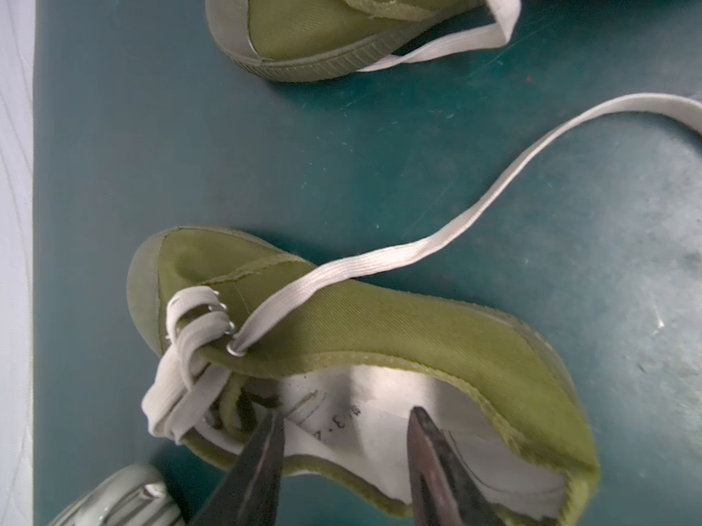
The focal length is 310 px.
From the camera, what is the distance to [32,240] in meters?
0.31

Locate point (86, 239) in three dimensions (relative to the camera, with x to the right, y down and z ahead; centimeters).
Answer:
(-23.8, -2.0, 27.4)

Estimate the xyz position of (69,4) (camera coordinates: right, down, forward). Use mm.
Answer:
(-254, -219, 268)

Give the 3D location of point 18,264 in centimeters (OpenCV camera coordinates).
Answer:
(-35.8, 0.2, 32.5)

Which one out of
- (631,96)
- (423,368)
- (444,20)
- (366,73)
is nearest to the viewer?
(423,368)

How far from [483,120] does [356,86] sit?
0.07 meters

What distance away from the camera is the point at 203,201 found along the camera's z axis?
21.9 cm

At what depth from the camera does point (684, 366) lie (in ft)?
0.43

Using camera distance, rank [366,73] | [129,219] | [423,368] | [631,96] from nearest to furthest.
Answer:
[423,368]
[631,96]
[366,73]
[129,219]

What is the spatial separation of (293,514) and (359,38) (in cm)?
26.3

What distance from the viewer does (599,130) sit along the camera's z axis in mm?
137

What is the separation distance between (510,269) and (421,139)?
0.08 metres

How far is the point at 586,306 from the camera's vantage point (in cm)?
14.3

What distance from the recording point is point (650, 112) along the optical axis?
131 mm

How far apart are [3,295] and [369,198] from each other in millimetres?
405

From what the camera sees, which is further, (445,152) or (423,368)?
(445,152)

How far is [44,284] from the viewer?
307 mm

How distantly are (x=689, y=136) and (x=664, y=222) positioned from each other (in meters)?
0.03

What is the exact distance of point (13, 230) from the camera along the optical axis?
0.32 m

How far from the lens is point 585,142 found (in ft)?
0.46

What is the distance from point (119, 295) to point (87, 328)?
5.7cm

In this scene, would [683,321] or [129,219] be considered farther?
[129,219]

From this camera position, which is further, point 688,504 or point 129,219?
point 129,219
